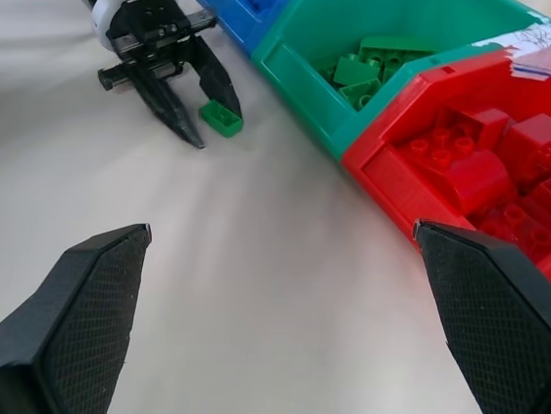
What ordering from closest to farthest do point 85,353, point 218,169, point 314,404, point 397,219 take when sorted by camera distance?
point 85,353 < point 314,404 < point 397,219 < point 218,169

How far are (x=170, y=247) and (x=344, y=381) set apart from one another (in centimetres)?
11.9

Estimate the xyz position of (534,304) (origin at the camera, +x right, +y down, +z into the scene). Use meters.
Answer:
(0.042, 0.016, 0.063)

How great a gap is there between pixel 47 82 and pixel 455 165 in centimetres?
31.1

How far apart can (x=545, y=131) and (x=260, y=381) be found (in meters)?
0.204

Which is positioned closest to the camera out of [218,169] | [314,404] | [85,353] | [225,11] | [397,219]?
[85,353]

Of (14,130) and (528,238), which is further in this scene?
(14,130)

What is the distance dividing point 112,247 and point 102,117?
0.247 meters

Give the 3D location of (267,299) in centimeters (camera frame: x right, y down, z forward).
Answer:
(-0.5, 5.0, 21.1)

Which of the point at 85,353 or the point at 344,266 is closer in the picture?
the point at 85,353

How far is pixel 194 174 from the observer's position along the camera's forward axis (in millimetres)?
263

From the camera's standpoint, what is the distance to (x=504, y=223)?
20.6 centimetres

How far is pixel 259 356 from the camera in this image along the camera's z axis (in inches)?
7.54

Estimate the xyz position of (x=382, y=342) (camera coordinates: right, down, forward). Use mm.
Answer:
(55, 70, 201)

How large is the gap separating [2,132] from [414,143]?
0.279m

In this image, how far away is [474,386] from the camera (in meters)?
0.077

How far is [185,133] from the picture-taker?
27.0 centimetres

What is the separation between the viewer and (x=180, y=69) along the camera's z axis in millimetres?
304

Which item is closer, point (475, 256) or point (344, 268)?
point (475, 256)

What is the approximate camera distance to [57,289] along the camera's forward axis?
0.209 ft

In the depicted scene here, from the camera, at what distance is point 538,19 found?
11.19 inches

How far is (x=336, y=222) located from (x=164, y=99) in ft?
0.482

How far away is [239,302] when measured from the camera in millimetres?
209
